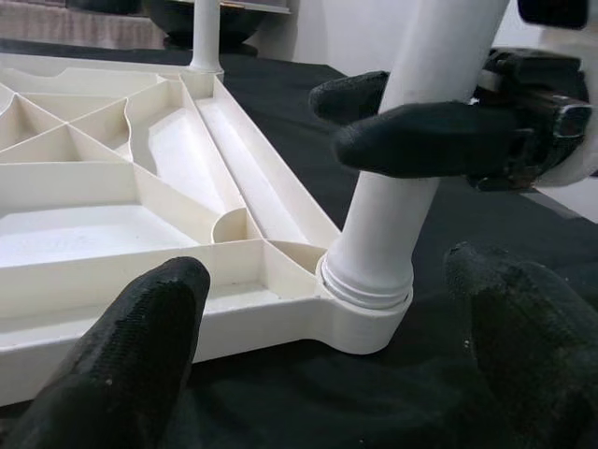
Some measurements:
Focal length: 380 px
1. What depth does the camera see the corner socket at (366, 310) at? Measure in inches.
7.6 inches.
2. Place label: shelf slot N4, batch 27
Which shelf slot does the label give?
Slot N4
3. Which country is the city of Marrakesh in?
Morocco
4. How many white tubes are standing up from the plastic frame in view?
Two tubes
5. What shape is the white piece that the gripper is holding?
It is a long, round cylinder.
6. The corner socket at (366, 310) is how far from the spot at (185, 270)? Measure in inches.
5.0 inches.
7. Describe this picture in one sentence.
A black robotic gripper holds a white tube set in the corner of a white plastic frame with raised ribs, which lies on a black cloth, with another white tube standing behind it.
